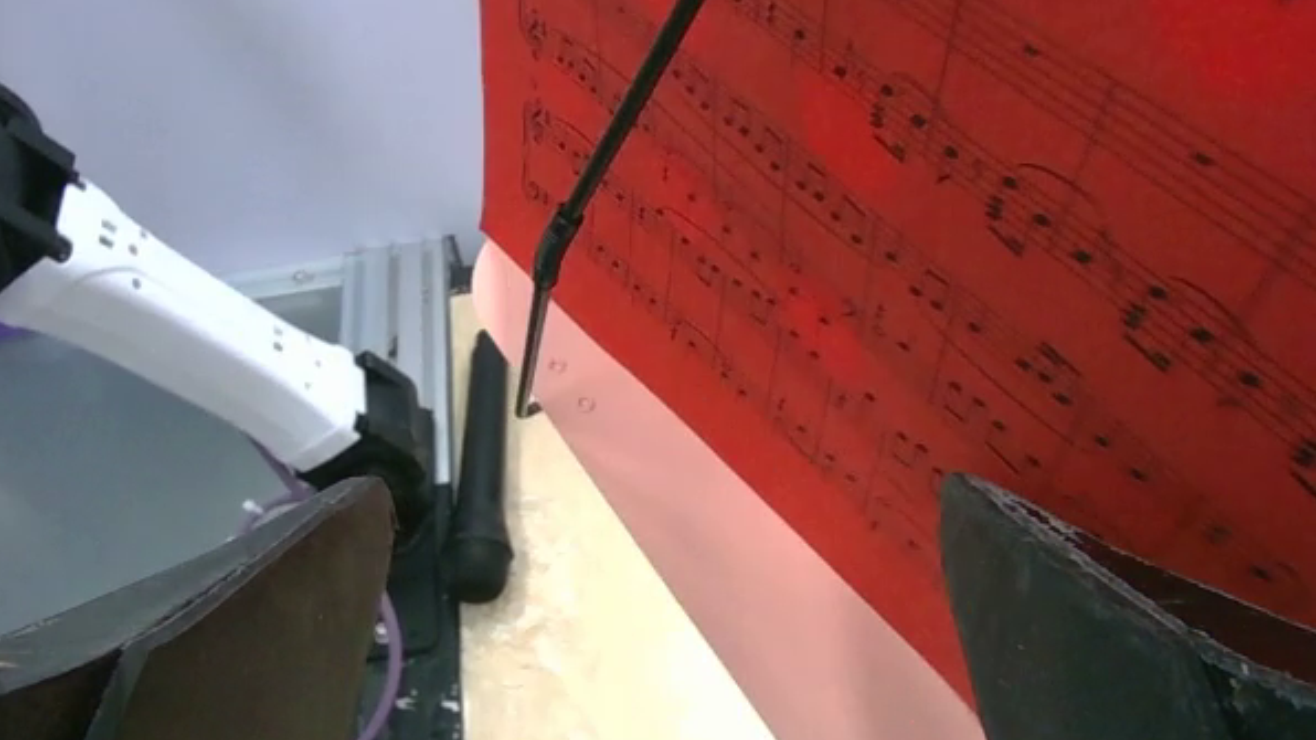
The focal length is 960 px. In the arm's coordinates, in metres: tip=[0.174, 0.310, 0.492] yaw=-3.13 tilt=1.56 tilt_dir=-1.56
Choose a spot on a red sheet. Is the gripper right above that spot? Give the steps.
Red sheet: pixel (1038, 168)
Where the gripper would land: below the picture
Error right in the picture ~ 0.046 m
Error up in the picture ~ 0.005 m
Picture right, in the arm's axes = (cos(yaw), sin(yaw)) = (cos(-3.13), sin(-3.13)) = (-1.000, -0.012)
Picture up, in the arm's axes = (-sin(yaw), cos(yaw)) = (0.012, -1.000)
Move = error right * picture right + error up * picture up = 0.046 * (-1.000, -0.012) + 0.005 * (0.012, -1.000) = (-0.046, -0.006) m
Goal = tip + move = (0.174, 0.310) + (-0.046, -0.006) = (0.128, 0.304) m
Distance to move = sqrt((-0.046)**2 + (-0.006)**2) = 0.046 m
Lined up (within 0.02 m)? 0.046 >= 0.02, so no
